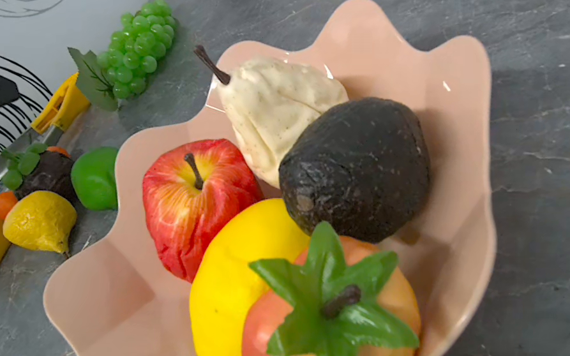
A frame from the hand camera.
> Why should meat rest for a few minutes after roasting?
Resting helps the meat keep its juices when it is cut.
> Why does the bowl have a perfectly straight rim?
It doesn't; its rim is wavy.
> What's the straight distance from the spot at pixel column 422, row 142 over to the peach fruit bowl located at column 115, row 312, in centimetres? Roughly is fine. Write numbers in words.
Nineteen centimetres
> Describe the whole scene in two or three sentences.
A glossy bowl with a wavy rim sits on a grey marbled surface and holds several pieces of what look like artificial fruit. More fruit lies outside it on the left, including a bunch of green grapes. Part of a pale object with black curved lines shows at the left edge.
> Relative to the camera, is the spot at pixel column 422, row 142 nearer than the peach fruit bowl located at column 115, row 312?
Yes
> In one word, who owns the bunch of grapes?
Unknown
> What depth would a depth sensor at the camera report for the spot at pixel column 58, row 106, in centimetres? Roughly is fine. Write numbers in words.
Sixty-three centimetres
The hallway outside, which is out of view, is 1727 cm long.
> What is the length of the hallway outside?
1727 cm
